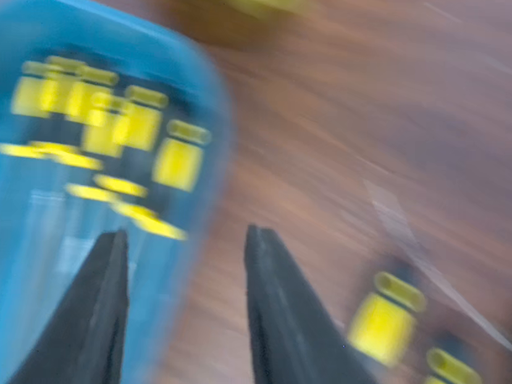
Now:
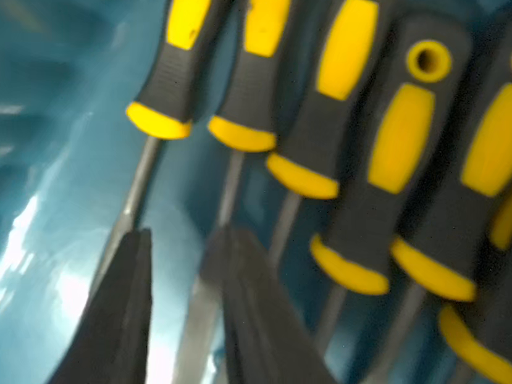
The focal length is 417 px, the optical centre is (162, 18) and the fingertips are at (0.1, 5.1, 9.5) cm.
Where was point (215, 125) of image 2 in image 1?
[36, 144]
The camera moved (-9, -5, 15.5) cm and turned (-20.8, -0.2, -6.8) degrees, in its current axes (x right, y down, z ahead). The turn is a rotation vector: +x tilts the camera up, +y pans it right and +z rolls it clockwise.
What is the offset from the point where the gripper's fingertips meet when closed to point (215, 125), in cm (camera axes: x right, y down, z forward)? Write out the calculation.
Match in image 1: (36, 144)
Lens distortion: small
With the camera's turn undone = (36, 144) rotated by (20.8, 0.2, 6.8) degrees = (37, -26)
Disparity in x = 37 - 215 = -178 px
Pixels from centre = 37 - 162 = -125 px
Depth = (focal length * move right - pixels from centre * move ahead) / disparity = (417 * (-9) - (-125) * 15.5) / (-178) = (-3753 - (-1937.5)) / (-178) = -1815.5 / (-178) = 10.2 cm
Right of the camera ~ 1.3 cm
Down from the camera ~ 2.4 cm
From the fingertips = (right, down, depth) - fingertips = (1.3, 2.4, 10.2) - (0.1, 5.1, 9.5) = (1.2, -2.7, 0.7) cm
Would the fingertips close on that exact spot? no
